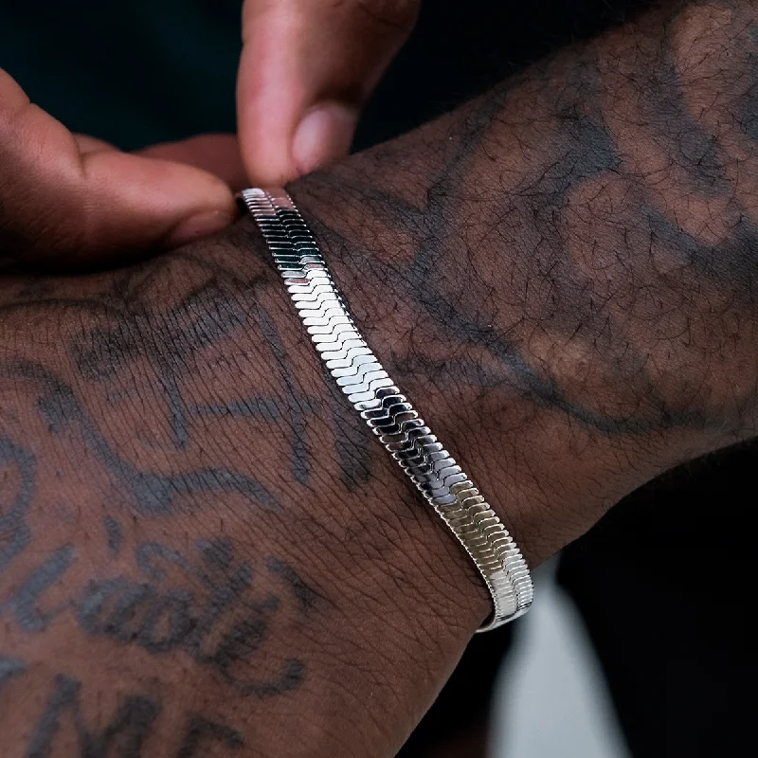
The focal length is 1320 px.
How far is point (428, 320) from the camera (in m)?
0.181
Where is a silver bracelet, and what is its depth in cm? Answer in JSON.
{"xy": [389, 408], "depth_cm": 17.7}
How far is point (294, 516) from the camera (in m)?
0.177
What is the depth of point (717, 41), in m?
0.186
